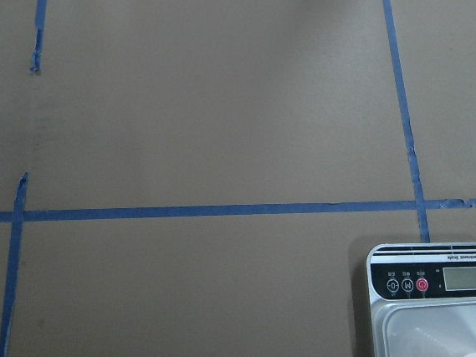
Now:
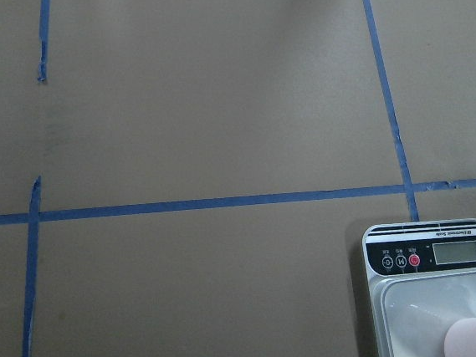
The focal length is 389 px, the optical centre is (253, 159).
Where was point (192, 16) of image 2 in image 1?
[198, 8]
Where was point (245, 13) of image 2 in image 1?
[255, 8]
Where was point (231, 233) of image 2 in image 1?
[226, 244]
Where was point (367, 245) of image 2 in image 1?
[372, 265]
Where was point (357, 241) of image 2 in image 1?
[361, 260]
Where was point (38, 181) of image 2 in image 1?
[24, 178]
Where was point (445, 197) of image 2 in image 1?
[460, 217]
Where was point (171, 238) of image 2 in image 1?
[162, 246]
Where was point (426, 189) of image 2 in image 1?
[439, 206]
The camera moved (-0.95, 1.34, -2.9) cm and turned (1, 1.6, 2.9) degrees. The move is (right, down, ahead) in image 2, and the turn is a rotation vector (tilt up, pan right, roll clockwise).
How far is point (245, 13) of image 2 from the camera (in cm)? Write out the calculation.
Same point in image 1: (255, 8)
Lens distortion: small
Corrected for the turn = (255, 8) rotated by (-1, -1.6, -2.9) degrees = (237, 16)
Disparity in x = 237 − 245 = -8 px, too small to triangulate
Depth by eye ≈ 48.3 cm
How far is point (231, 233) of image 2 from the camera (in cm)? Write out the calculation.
Same point in image 1: (226, 244)
Lens distortion: small
Corrected for the turn = (226, 244) rotated by (-1, -1.6, -2.9) degrees = (219, 253)
Disparity in y = 253 − 233 = 20 px
Pixels from centre = 253 − 159 = 94 px
Depth = (focal length × move down − pixels from centre × move ahead) ÷ disparity = (389 × 1.34 − 94 × (-2.9)) ÷ 20 = (521.26 − (-272.6)) ÷ 20 = 793.86 ÷ 20 = 39.7 cm
